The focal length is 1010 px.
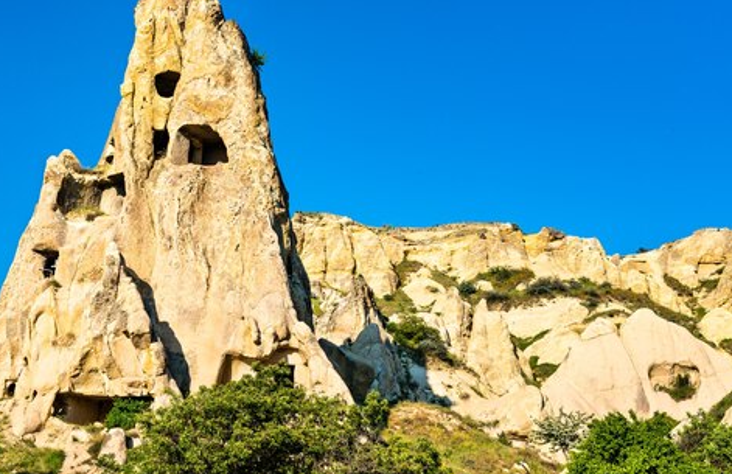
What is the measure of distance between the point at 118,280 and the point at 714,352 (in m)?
31.6

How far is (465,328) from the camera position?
66325 mm

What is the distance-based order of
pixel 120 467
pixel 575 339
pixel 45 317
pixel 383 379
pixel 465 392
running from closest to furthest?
pixel 120 467
pixel 45 317
pixel 383 379
pixel 465 392
pixel 575 339

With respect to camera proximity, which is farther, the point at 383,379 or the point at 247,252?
the point at 383,379

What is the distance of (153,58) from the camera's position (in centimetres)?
4239

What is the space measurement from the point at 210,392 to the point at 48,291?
15.4 m

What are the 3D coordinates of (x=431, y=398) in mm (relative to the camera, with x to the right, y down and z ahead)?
(3298, 8180, 51438)

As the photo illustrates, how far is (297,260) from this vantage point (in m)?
42.8

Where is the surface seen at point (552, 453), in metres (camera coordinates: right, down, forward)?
(8.04, 9.32, 44.05)

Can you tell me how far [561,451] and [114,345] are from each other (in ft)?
67.1

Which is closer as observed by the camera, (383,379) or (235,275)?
(235,275)

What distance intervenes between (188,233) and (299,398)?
14.7 meters

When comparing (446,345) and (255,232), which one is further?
(446,345)

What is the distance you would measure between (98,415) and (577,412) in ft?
72.3

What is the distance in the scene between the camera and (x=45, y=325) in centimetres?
3682

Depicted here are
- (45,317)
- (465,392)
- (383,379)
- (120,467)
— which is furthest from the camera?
(465,392)

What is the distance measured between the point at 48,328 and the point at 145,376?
15.2 ft

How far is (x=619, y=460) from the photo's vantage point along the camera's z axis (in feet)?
104

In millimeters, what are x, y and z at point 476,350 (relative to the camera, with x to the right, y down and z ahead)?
(6432, 6617, 59302)

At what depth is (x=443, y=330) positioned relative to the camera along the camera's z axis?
214 ft

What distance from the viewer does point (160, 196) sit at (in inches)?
1538

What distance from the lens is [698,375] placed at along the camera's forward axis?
51568 millimetres

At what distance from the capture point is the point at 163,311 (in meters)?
37.3
